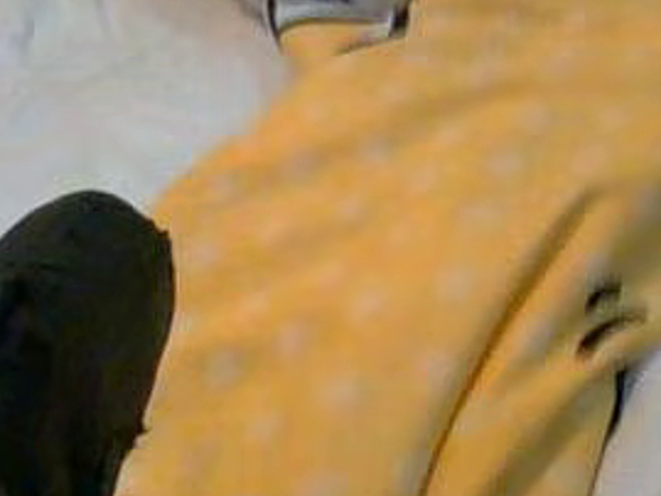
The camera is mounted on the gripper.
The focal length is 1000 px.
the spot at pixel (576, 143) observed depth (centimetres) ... 30.7
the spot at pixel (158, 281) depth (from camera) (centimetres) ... 10.3
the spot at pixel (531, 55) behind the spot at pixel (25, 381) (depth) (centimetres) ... 27.7
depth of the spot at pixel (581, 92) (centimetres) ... 32.9
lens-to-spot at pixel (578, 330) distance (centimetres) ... 27.1
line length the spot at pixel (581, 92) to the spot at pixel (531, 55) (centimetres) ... 2.9
